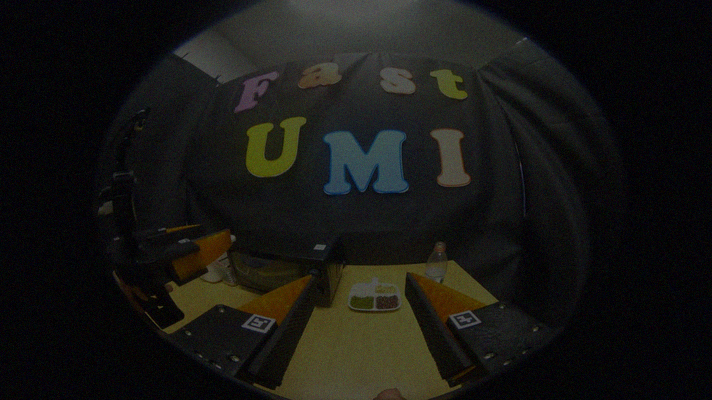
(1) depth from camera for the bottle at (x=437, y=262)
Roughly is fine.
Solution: ~41 cm
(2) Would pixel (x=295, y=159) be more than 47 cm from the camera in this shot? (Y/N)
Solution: Y
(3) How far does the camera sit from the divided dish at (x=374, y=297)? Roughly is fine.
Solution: ~46 cm
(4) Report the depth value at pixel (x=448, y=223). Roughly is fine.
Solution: ~69 cm
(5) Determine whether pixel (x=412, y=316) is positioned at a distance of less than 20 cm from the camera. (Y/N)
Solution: N
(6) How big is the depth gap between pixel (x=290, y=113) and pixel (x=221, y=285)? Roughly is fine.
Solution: ~30 cm
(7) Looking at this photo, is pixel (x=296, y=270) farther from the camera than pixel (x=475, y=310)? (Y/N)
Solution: Y
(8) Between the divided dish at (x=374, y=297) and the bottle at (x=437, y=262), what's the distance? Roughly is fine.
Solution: ~22 cm
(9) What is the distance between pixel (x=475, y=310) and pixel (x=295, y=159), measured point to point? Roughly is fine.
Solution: ~80 cm
